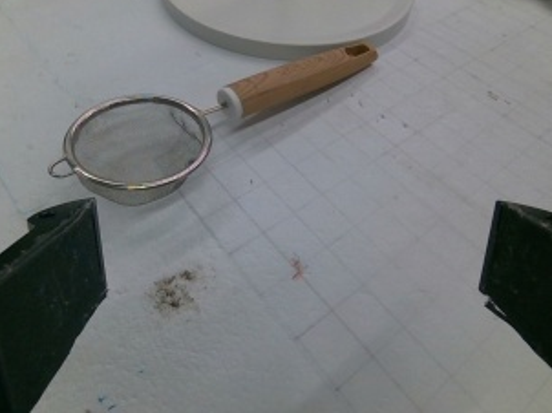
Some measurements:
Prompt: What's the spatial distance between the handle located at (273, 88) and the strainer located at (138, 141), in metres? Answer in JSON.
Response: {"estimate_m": 0.082}

